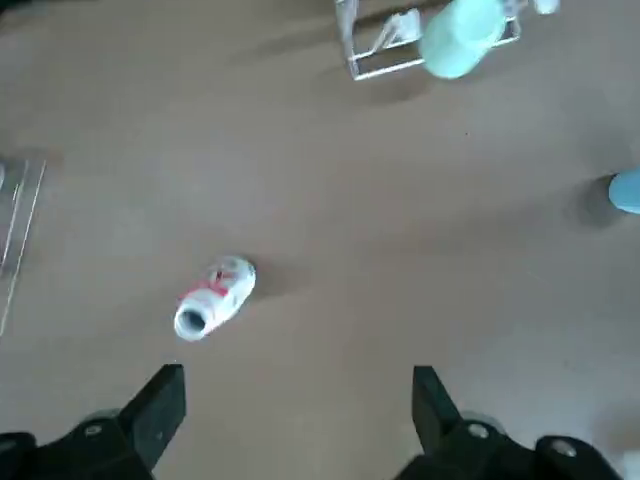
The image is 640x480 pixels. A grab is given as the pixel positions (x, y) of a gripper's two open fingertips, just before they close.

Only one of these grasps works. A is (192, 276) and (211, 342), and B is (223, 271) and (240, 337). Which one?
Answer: A

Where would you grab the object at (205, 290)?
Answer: [[170, 314], [236, 305]]

